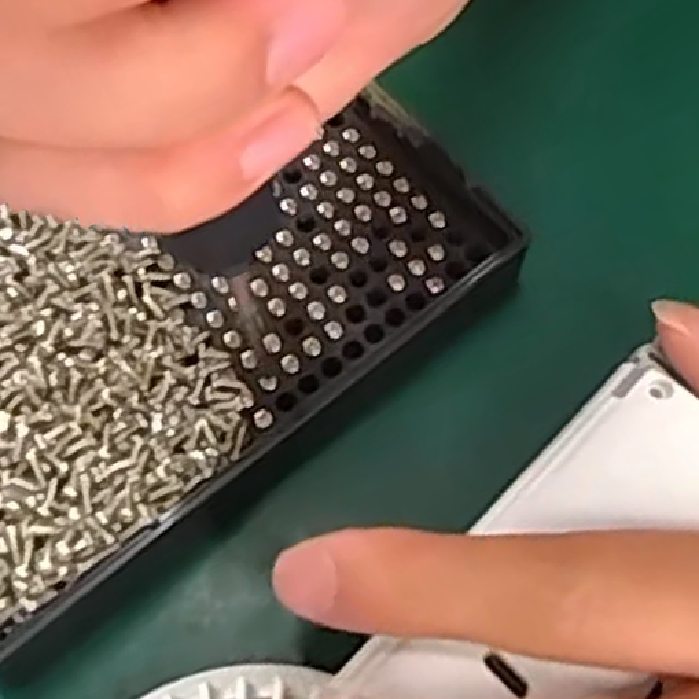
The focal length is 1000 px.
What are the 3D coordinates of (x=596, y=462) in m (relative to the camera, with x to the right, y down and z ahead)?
(0.046, 0.021, 0.191)

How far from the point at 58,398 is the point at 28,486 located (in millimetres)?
18

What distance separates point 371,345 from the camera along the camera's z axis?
215 mm

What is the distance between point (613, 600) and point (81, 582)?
0.09 metres

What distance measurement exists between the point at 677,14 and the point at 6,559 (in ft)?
0.70

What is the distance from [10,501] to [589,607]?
0.10 meters

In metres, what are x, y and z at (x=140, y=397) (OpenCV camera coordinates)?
(-0.042, 0.009, 0.201)

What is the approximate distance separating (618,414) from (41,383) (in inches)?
4.42

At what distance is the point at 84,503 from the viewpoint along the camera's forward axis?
189 millimetres

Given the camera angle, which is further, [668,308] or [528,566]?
[668,308]

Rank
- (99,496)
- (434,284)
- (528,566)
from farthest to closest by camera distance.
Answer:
(434,284)
(99,496)
(528,566)

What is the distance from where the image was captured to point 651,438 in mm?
192

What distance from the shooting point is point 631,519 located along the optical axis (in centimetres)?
18.5

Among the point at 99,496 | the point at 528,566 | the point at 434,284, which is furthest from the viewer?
the point at 434,284

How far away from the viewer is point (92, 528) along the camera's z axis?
0.19 meters

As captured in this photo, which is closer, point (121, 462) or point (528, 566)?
point (528, 566)

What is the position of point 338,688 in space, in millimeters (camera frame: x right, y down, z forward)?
(-2, 56, 175)

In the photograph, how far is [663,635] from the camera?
0.531 feet

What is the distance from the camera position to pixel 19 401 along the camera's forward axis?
0.641ft

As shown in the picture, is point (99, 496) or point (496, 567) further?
point (99, 496)

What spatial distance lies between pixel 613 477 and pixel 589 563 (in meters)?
0.03

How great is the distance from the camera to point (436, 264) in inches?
8.81

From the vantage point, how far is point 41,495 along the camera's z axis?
7.49 inches
